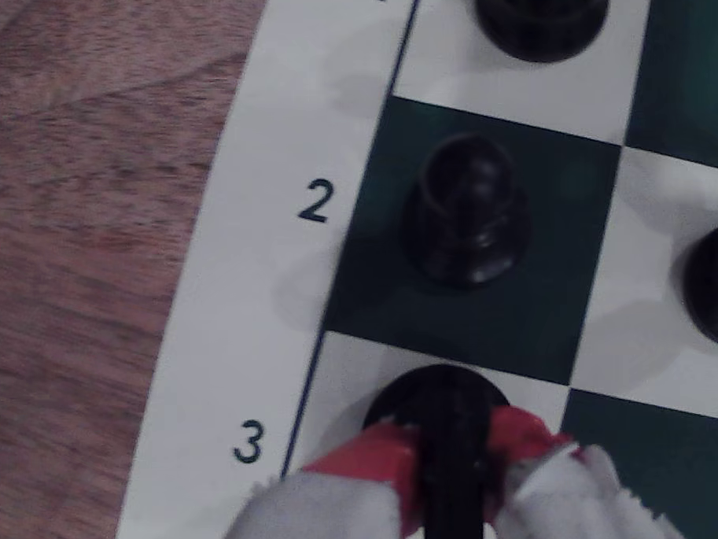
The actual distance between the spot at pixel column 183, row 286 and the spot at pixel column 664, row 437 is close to 7.6 centimeters.
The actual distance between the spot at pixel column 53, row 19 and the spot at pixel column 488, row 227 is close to 8.7 centimeters.
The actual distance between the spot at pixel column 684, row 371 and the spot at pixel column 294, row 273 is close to 6.0 centimeters.
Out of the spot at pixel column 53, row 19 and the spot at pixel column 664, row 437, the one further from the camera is the spot at pixel column 53, row 19.
